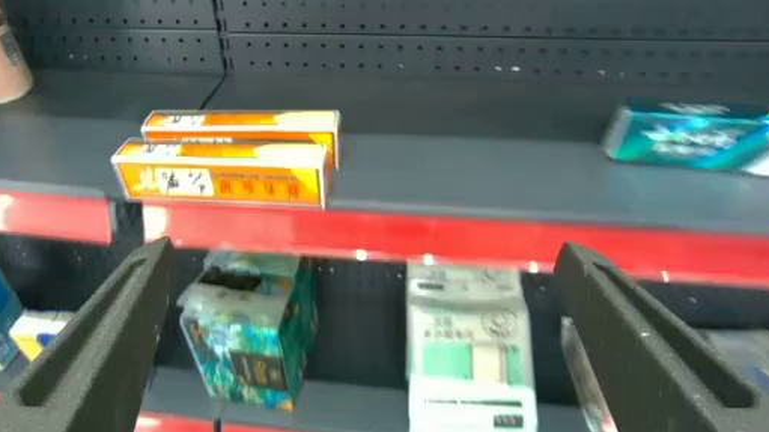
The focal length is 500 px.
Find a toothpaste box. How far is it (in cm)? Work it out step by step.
Location: (267, 172)
Edge pixels: (218, 200), (220, 145)
Apparent size = √((220 - 218)² + (200 - 145)²) = 55 px
Actual size ≈ 5.0 cm
Depth = focal length · actual size / apparent size = 500 · 5.0 / 55 = 45.5 cm
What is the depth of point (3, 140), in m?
0.570
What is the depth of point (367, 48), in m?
0.662
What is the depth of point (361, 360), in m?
0.849
